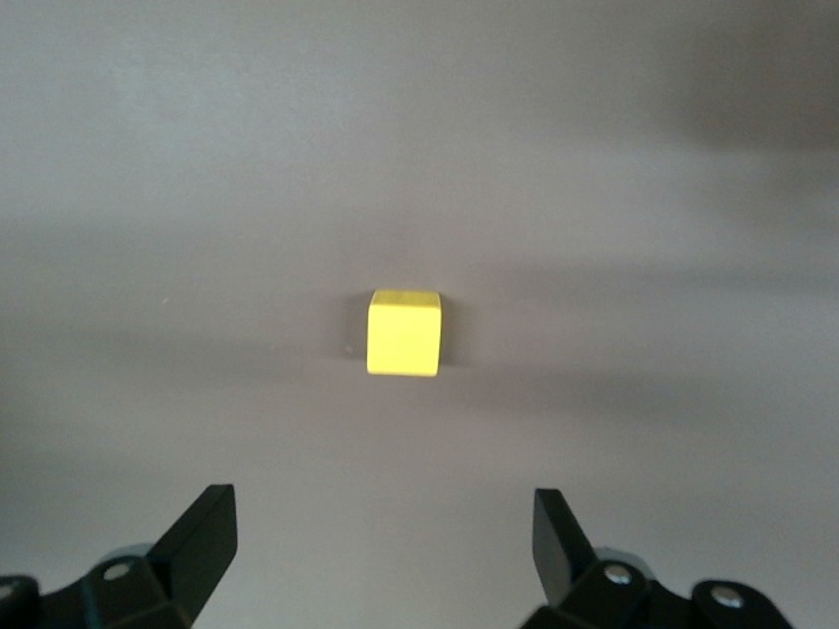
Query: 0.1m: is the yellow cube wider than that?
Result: nope
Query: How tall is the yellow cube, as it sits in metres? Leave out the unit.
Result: 0.050
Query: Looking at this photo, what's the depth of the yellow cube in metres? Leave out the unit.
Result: 0.346
